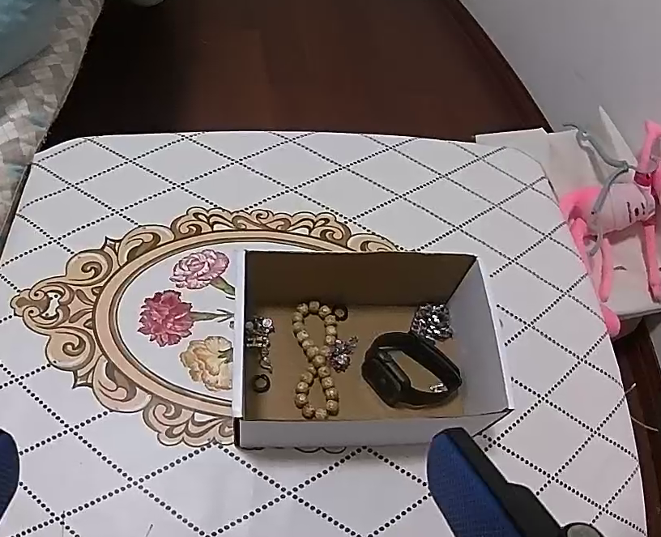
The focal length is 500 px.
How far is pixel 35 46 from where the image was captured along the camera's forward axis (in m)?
0.506

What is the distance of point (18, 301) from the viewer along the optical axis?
35.6 cm

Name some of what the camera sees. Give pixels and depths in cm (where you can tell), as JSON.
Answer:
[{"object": "cardboard box", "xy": [368, 424], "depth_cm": 28.9}, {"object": "beige bead bracelet", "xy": [313, 359]}, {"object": "black band", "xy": [410, 374]}, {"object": "black ring", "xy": [261, 383]}]

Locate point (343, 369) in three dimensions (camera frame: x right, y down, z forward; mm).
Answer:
(11, 75, 369)

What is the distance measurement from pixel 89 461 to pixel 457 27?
5.887 feet

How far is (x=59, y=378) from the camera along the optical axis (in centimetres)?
32.9

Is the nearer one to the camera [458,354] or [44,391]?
[44,391]

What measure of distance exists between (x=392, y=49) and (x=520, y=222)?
3.820 ft

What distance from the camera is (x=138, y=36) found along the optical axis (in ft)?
4.430

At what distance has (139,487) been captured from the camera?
0.298 metres

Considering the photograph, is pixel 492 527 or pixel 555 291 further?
pixel 555 291

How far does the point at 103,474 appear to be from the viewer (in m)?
0.298

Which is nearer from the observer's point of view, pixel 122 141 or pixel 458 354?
pixel 458 354

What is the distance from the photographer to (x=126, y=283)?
38.5 cm

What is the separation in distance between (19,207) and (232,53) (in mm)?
1091

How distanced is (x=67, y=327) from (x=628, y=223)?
0.923 m

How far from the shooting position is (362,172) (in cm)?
49.3

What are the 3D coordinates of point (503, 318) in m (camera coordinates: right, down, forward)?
(0.156, 0.042, 0.423)
